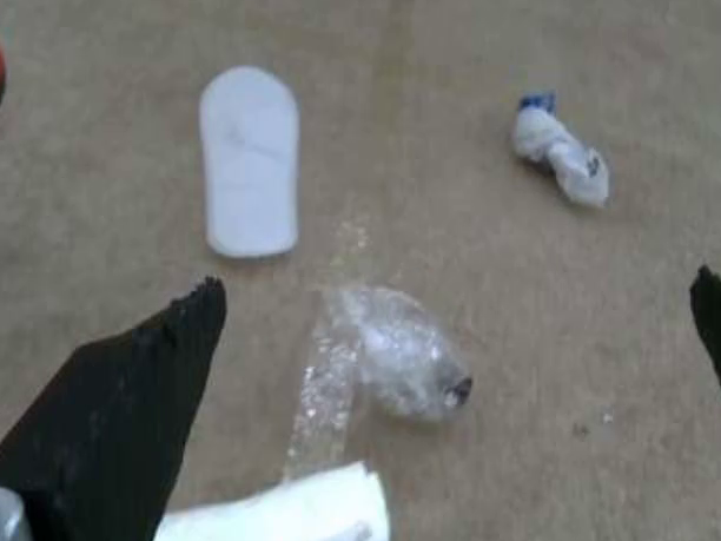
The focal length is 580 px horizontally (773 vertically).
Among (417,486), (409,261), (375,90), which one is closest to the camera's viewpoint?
(417,486)

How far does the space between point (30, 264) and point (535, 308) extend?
1.513 ft

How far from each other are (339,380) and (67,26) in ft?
1.772

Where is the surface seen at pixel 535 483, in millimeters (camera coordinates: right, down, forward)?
(140, 128, 442)

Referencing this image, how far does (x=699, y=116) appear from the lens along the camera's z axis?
90.0 cm

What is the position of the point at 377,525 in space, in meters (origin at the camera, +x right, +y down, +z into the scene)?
(0.012, 0.119, 0.355)

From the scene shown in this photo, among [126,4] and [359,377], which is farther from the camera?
[126,4]

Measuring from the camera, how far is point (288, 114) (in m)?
0.706

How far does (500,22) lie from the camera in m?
1.000

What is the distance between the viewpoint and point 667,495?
450 mm

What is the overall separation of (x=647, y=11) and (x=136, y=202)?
1075 millimetres

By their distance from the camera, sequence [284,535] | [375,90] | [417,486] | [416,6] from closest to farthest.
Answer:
1. [284,535]
2. [417,486]
3. [375,90]
4. [416,6]

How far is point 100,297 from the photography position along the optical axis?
1.658 ft

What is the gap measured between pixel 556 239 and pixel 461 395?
0.256 metres

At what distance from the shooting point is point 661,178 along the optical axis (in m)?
0.761

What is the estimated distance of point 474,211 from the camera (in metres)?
0.653

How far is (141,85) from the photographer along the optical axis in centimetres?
71.2

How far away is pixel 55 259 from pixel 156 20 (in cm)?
37.8

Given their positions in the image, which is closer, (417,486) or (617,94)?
(417,486)

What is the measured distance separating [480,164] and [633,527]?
0.385m

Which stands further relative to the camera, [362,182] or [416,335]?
[362,182]

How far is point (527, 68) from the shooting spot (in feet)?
2.973

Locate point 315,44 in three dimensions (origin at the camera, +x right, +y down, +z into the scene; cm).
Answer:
(-6.1, -24.1, 84.2)
